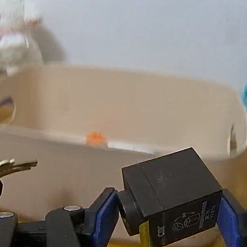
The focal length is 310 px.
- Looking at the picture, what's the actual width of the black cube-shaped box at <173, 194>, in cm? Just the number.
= 4.2
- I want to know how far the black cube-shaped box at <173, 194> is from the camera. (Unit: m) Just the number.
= 0.124
